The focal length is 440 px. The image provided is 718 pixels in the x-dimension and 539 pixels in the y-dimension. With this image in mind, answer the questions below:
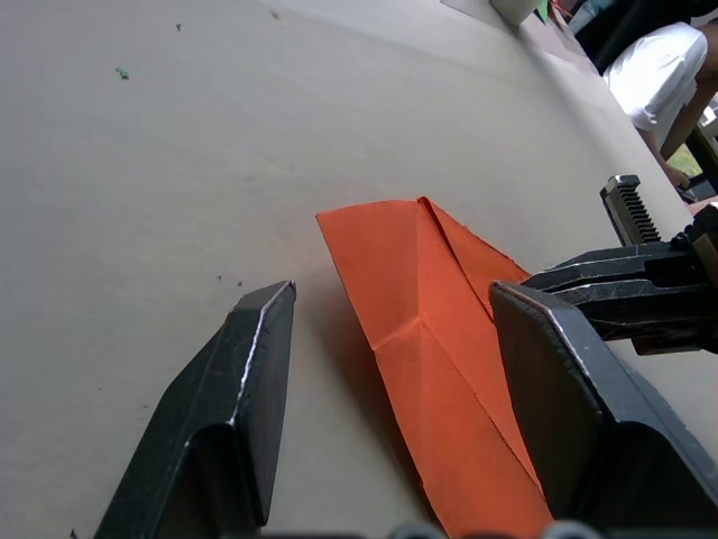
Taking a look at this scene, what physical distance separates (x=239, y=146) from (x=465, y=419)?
11.4cm

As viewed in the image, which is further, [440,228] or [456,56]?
[456,56]

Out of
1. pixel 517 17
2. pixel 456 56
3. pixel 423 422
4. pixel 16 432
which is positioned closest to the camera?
pixel 16 432

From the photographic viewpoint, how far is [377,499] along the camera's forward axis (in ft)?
0.359

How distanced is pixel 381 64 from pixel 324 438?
199 mm

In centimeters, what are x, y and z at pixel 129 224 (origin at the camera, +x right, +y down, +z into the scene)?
(-5.9, -1.1, 11.2)

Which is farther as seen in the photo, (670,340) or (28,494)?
(670,340)

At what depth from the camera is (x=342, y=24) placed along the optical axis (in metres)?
0.232

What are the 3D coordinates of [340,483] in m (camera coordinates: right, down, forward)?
(-0.005, 0.052, 0.106)

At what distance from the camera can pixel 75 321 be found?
94 millimetres

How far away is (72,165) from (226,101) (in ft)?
0.197

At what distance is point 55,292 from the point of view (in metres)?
0.095

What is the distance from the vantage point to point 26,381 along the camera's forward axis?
0.278ft

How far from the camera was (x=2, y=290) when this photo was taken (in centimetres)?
9.0

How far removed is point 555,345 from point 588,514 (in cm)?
2.5

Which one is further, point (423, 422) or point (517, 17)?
point (517, 17)

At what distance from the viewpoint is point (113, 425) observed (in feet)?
0.292

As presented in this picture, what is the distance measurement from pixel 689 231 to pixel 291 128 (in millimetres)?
154

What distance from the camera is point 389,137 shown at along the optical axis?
0.205 meters

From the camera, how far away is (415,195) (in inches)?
7.59

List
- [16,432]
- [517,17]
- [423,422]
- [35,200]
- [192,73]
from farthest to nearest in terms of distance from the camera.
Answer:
[517,17] → [192,73] → [423,422] → [35,200] → [16,432]

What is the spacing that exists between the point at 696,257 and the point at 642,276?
19mm

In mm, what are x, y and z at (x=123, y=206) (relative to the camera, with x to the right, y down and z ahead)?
(-61, -16, 114)
